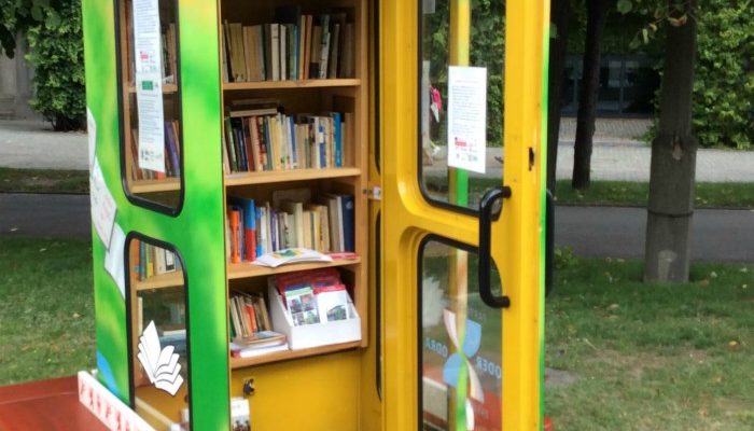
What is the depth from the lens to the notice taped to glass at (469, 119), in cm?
308.0
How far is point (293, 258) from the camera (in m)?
4.219
